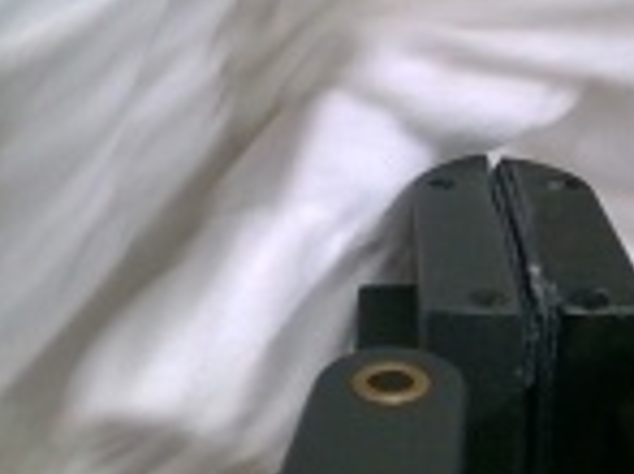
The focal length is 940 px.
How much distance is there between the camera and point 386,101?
0.11 meters

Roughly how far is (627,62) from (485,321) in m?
0.05

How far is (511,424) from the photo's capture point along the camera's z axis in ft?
0.27

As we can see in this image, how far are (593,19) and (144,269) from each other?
61mm

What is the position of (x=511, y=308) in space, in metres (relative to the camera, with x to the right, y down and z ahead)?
(0.017, 0.006, 0.079)

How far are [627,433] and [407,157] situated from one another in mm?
47

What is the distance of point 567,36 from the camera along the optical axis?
0.11 m

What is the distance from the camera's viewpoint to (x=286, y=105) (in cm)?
11.3

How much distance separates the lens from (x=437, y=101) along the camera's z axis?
10.9cm

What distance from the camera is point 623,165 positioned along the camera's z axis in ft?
0.38

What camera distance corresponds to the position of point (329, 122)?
0.11m

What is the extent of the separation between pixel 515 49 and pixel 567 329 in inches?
1.63

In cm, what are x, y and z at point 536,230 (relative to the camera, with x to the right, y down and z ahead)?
(2.2, -0.1, 9.2)

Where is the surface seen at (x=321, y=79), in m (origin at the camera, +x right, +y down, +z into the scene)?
(0.001, -0.019, 0.113)

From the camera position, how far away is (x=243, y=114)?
4.51 inches

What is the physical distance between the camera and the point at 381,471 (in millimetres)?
64
